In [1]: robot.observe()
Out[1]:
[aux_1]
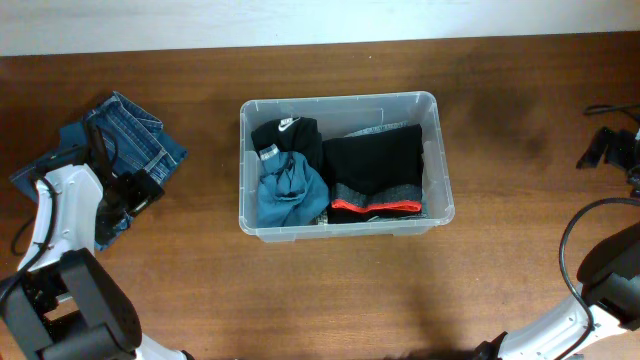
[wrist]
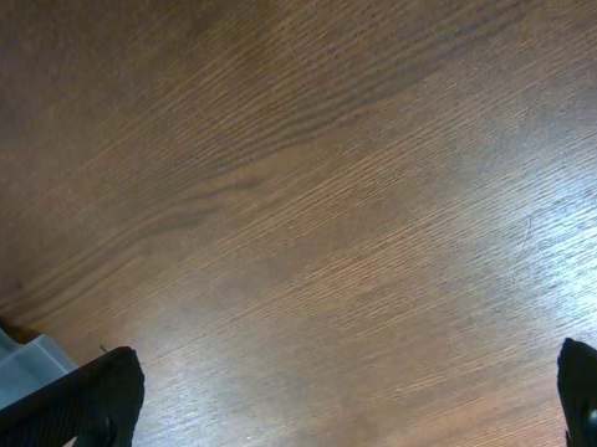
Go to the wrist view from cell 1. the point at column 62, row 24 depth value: 24 cm.
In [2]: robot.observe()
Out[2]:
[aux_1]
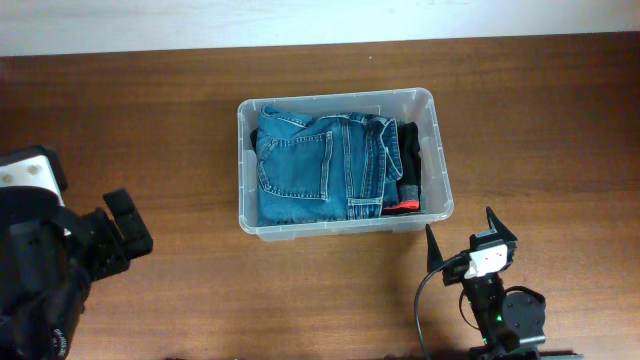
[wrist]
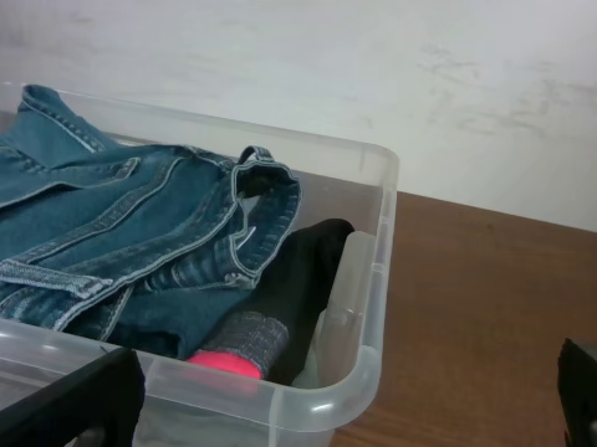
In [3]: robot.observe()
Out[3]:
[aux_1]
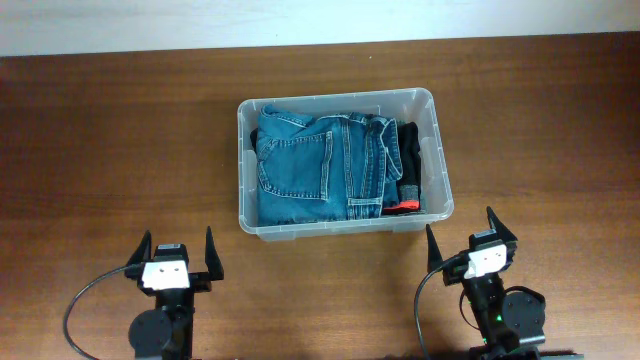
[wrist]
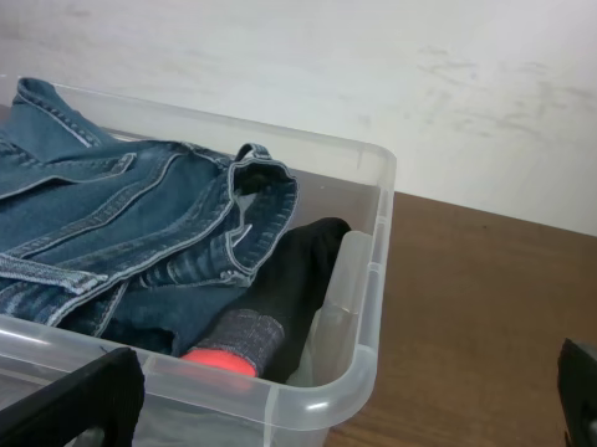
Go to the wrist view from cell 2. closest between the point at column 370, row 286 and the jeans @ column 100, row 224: The point at column 370, row 286.
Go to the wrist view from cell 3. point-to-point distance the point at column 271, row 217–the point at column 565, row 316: 32 cm.
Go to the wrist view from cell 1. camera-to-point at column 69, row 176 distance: 28 cm.
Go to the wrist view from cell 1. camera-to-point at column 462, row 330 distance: 26 cm.
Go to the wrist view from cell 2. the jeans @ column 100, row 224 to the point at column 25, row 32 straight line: 59 cm.
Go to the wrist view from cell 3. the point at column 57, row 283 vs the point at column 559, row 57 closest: The point at column 57, row 283.
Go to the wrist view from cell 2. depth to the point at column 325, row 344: 24 cm.
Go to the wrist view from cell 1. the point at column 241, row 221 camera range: 27 cm.
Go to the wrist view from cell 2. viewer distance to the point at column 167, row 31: 61 cm.
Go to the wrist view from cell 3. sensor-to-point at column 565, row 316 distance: 39 cm.
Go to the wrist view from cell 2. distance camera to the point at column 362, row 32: 53 cm.
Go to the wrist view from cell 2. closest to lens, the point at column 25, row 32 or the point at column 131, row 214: The point at column 131, row 214.
